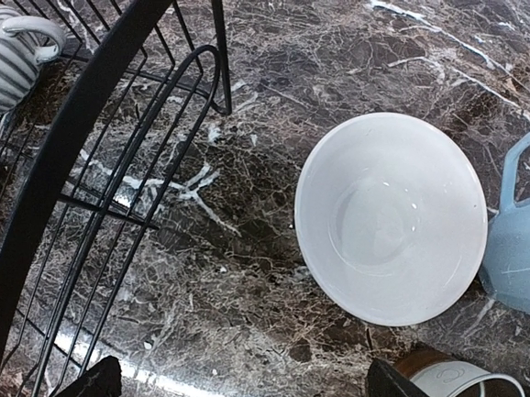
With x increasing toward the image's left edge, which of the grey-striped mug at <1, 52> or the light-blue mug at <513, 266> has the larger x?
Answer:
The grey-striped mug.
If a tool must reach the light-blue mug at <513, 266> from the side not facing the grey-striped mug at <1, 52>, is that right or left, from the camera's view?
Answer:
Right.
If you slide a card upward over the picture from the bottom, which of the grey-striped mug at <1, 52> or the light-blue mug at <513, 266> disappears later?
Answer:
The grey-striped mug.
